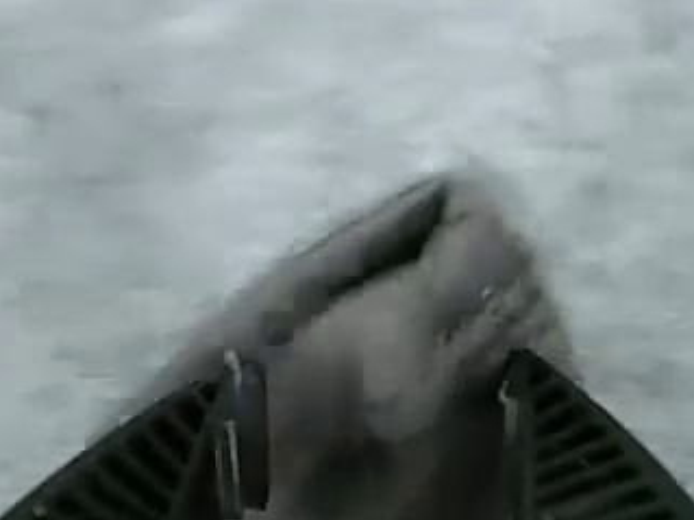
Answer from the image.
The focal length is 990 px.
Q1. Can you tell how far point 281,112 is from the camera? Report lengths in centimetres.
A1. 11.7

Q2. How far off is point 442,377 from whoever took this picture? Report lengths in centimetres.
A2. 12.7

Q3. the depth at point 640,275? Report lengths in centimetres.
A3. 12.7

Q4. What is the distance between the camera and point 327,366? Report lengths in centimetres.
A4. 12.8

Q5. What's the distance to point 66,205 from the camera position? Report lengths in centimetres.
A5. 12.4

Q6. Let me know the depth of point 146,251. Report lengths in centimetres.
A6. 12.7

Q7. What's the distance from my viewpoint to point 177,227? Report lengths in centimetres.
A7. 12.5

